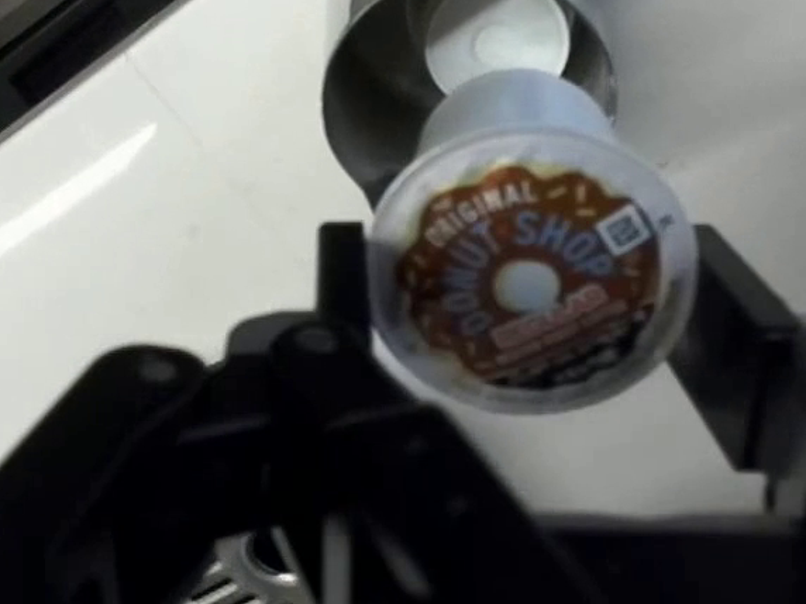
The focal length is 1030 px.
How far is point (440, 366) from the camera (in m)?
0.16
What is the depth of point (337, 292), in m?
0.14
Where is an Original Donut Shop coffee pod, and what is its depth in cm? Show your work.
Position in the image: (531, 240)
Endpoints: (402, 174), (675, 340)
Span in the image = √((675 - 402)² + (340 - 174)²) = 320 px
Real span ≈ 4.8 cm
Depth = focal length × real span / span in the image = 1030 × 4.8 / 320 = 15.4 cm
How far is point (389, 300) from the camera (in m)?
0.16
